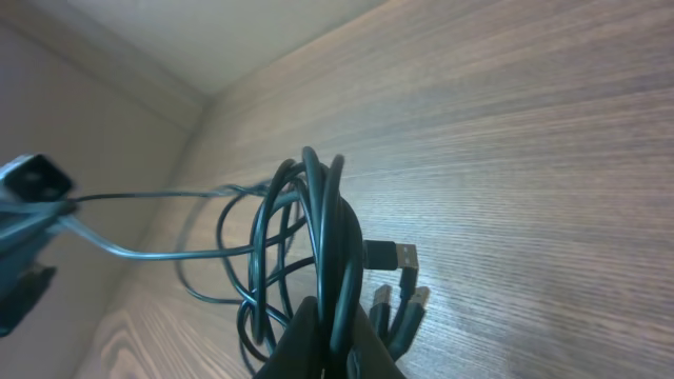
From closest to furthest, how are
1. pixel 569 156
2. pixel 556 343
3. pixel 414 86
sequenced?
pixel 556 343 → pixel 569 156 → pixel 414 86

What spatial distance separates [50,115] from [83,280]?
0.362 meters

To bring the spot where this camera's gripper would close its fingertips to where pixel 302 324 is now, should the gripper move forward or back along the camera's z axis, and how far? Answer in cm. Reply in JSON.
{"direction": "back", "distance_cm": 2.0}

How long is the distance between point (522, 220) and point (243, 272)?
0.329m

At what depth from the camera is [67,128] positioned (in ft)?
2.395

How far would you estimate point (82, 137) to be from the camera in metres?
0.746

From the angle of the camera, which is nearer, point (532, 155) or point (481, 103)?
point (532, 155)

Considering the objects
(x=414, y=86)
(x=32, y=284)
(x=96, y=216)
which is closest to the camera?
(x=32, y=284)

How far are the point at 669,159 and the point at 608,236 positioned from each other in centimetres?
5.3

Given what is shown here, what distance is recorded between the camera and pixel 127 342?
1.974ft

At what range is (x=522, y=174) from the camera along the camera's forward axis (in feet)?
0.794

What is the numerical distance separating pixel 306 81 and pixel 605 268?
0.466 m

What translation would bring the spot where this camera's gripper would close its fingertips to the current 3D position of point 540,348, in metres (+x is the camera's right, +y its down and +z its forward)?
(0.117, 0.056, 0.096)

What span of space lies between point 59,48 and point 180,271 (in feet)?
1.861

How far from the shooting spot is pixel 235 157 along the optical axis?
2.035 feet

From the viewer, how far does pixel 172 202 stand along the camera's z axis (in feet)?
2.493

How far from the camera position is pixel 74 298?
73.4 centimetres

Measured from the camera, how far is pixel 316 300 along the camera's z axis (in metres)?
0.089

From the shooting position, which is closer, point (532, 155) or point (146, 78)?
point (532, 155)

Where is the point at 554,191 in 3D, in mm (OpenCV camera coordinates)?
(145, 2, 222)

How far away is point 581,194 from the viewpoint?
211mm

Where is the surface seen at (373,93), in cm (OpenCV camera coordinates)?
(4.8, -11.5, 41.2)

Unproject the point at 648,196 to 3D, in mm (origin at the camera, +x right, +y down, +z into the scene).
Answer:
(175, 4, 188)

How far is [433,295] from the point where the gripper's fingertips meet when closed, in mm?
176

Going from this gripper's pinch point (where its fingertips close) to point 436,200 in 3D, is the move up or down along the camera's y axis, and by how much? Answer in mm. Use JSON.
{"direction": "up", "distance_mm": 25}

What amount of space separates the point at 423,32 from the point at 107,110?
73.0 centimetres
